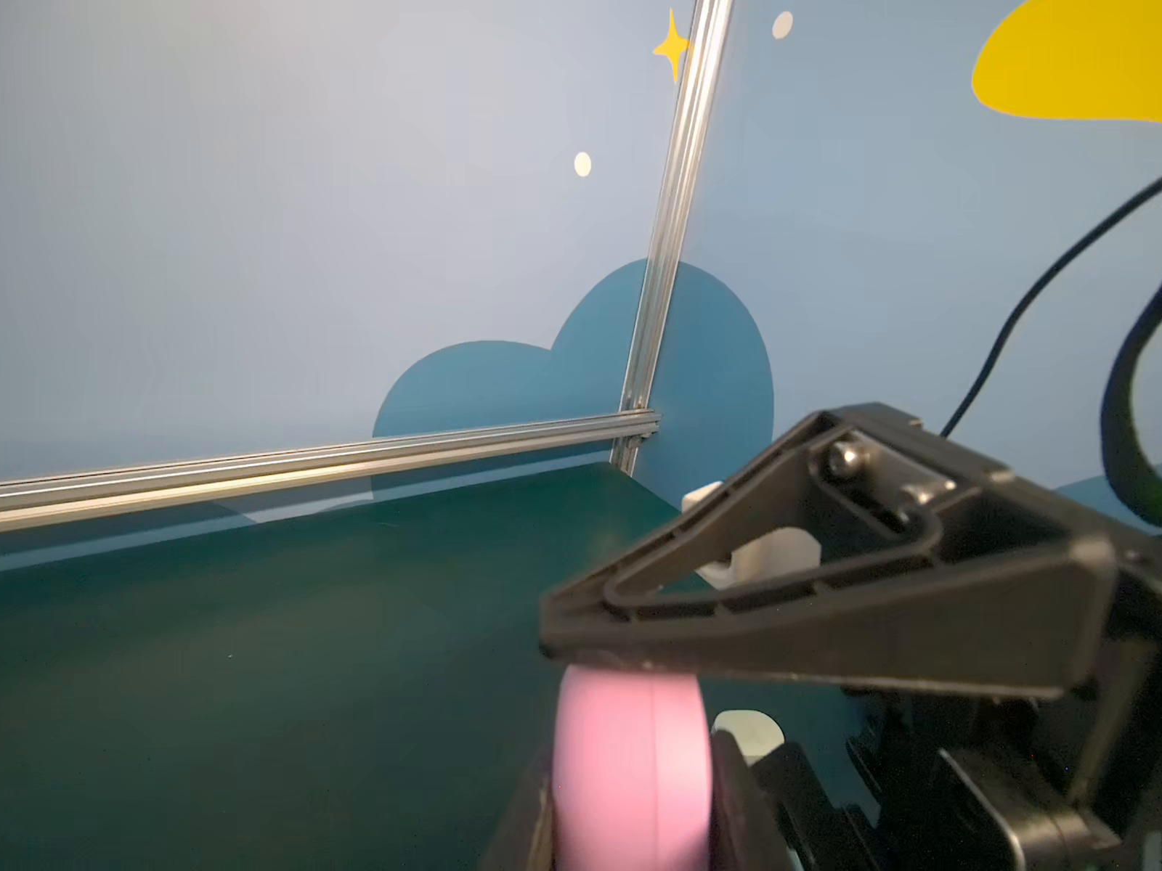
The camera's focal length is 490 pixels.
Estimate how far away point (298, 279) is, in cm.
47.8
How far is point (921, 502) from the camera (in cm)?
9.5
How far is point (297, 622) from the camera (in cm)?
43.3
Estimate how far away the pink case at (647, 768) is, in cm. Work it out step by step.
Physical size ≈ 2.6 cm
Edge pixels: (553, 768), (711, 768)
Apparent size = 711 - 553 = 158 px
Distance = focal length · physical size / apparent size = 490 · 2.6 / 158 = 8.1 cm
